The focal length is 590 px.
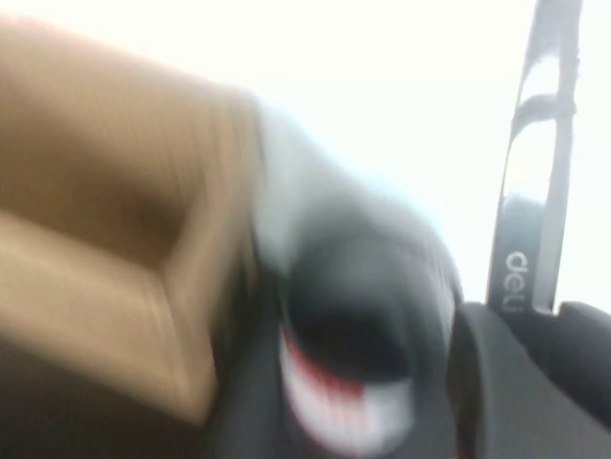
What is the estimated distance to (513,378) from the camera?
0.319ft

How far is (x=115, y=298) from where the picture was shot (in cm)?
31.3

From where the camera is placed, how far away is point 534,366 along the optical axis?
91 mm

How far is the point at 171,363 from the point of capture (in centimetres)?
33.0

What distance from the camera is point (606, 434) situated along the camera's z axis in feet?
0.238

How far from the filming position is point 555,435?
7.2cm

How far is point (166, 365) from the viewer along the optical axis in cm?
32.9

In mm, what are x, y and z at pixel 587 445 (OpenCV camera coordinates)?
(33, 25, 70)

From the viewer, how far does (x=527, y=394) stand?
87 millimetres

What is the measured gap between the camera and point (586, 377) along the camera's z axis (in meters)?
0.090
